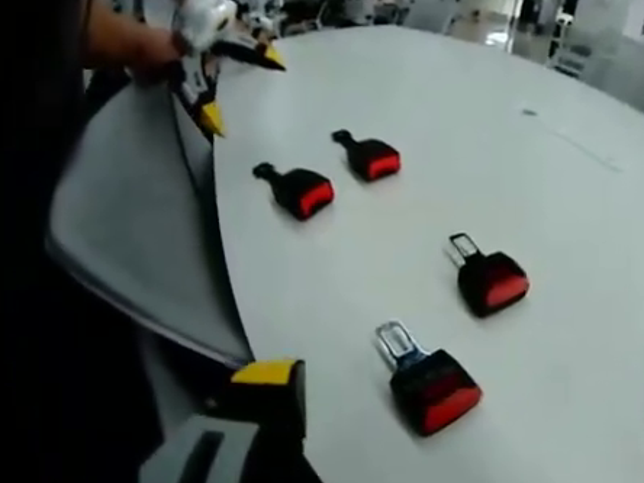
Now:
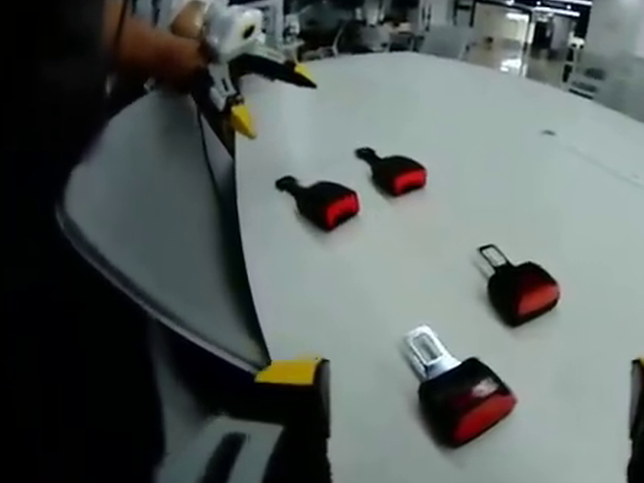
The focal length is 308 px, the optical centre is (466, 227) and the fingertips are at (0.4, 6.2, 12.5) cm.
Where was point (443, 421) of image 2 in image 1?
[413, 411]
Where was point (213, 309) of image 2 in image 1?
[197, 306]
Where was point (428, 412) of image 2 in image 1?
[400, 403]
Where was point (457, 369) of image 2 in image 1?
[426, 361]
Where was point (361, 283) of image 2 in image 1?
[336, 274]
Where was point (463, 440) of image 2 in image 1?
[432, 430]
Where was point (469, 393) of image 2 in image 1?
[437, 385]
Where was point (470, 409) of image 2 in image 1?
[439, 401]
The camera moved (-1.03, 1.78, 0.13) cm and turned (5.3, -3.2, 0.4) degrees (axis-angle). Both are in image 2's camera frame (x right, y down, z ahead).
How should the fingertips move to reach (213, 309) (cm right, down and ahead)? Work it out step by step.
In image 1: (197, 306)
Lens distortion: too large to triangulate
Depth by eye ~ 16.9 cm
Right of the camera ~ -19.2 cm
Down from the camera ~ 6.2 cm
Offset = (right, down, depth) - fingertips = (-19.2, 6.2, 16.9) - (0.4, 6.2, 12.5) = (-19.6, 0.0, 4.4) cm
Between the fingers? no
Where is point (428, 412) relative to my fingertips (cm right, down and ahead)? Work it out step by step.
In image 1: (400, 403)
Lens distortion: noticeable, but triangulation still works here
With the camera's turn undone = (400, 403) rotated by (-5.3, 3.2, -0.4) degrees = (416, 441)
Disparity in y = 441 - 412 = 29 px
Pixels from centre = 441 - 227 = 214 px
Depth = (focal length * move down - pixels from centre * move ahead) / disparity = (308 * 1.78 - 214 * 0.13) / 29 = (548.24 - 27.82) / 29 = 520.42 / 29 = 17.9 cm
Right of the camera ~ -2.5 cm
Down from the camera ~ 12.5 cm
Offset = (right, down, depth) - fingertips = (-2.5, 12.5, 17.9) - (0.4, 6.2, 12.5) = (-2.9, 6.3, 5.4) cm
Between the fingers? no
